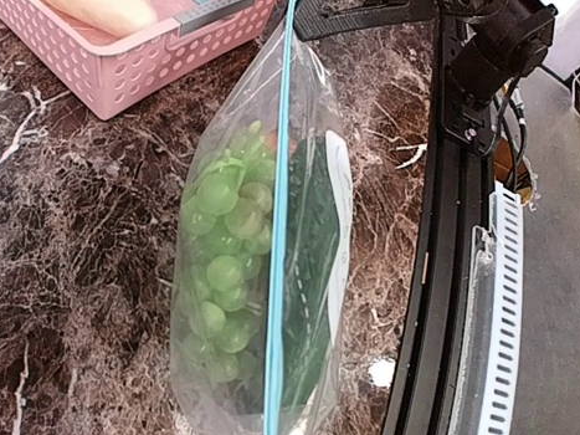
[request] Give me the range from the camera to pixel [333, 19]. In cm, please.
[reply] 19.4 cm.
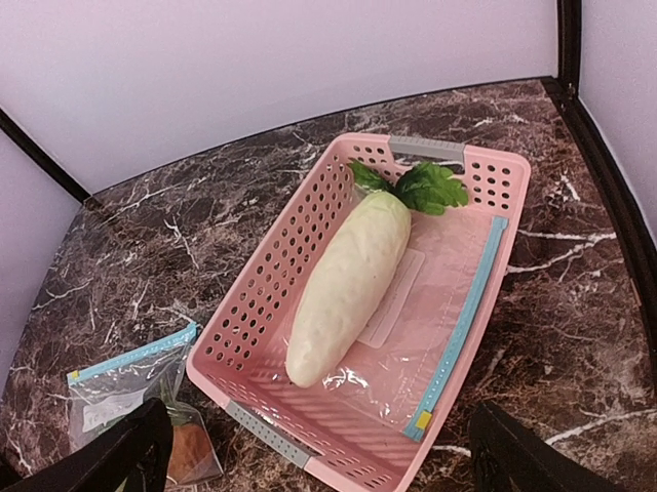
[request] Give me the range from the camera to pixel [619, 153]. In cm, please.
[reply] 32.5 cm.
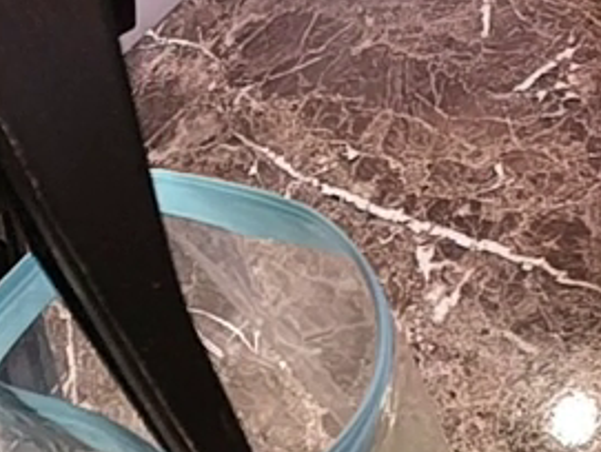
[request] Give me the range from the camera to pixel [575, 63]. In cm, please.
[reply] 35.9 cm.
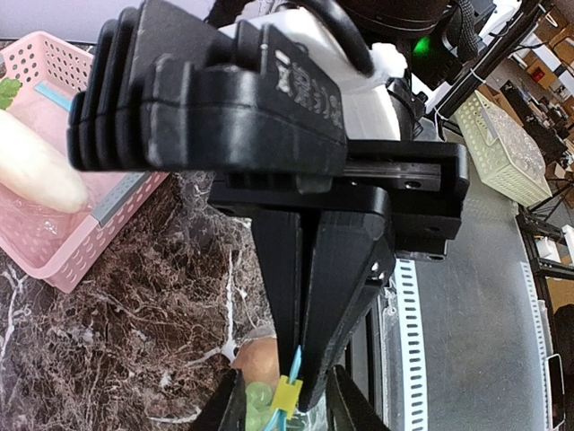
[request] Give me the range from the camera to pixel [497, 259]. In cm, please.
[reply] 46.1 cm.
